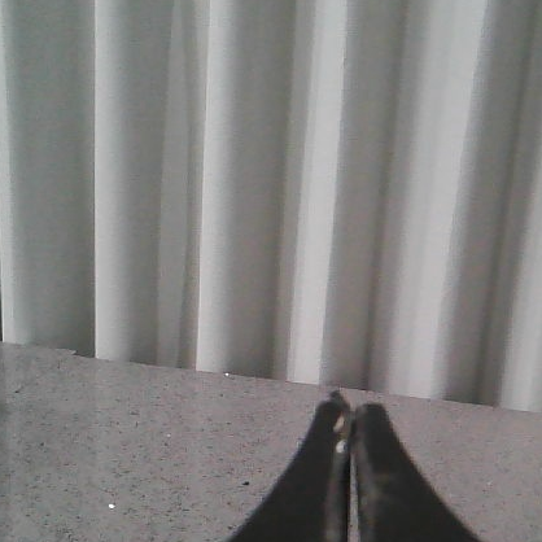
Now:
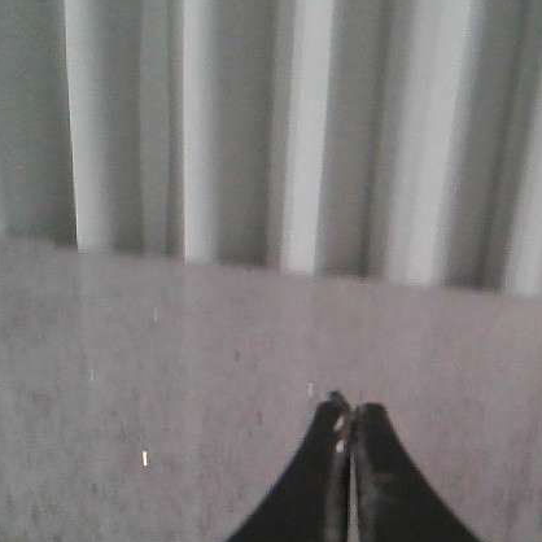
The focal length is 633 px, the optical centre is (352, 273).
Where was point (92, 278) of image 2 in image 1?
[109, 391]
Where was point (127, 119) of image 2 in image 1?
[149, 239]
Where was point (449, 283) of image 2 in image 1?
[447, 399]
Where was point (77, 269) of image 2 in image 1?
[95, 381]
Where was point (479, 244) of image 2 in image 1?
[475, 358]
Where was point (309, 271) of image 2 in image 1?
[314, 384]
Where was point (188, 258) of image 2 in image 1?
[199, 371]
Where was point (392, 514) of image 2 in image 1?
on the gripper
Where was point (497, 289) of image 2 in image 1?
[494, 405]
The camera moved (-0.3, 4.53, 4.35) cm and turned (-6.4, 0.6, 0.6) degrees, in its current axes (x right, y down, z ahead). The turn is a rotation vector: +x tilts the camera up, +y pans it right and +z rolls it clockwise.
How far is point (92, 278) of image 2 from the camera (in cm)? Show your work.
Match in image 1: (109, 391)
Lens distortion: small
Without the rotation = (109, 391) rotated by (6.4, -0.6, -0.6) degrees = (106, 322)
Shift in y = 322 − 278 = 44 px
Pixels from centre = 322 − 273 = 49 px
Depth = (focal length × move down − pixels from centre × move ahead) ÷ shift = (633 × 4.53 − 49 × 4.35) ÷ 44 = (2867.49 − 213.15) ÷ 44 = 2654.34 ÷ 44 = 60.3 cm
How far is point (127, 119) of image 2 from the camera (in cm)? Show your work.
Match in image 1: (149, 239)
Lens distortion: small
Without the rotation = (149, 239) rotated by (6.4, -0.6, -0.6) degrees = (138, 169)
Shift in y = 169 − 119 = 50 px
Pixels from centre = 169 − 273 = -104 px
Depth = (focal length × move down − pixels from centre × move ahead) ÷ shift = (633 × 4.53 − (-104) × 4.35) ÷ 50 = (2867.49 − (-452.4)) ÷ 50 = 3319.89 ÷ 50 = 66.4 cm
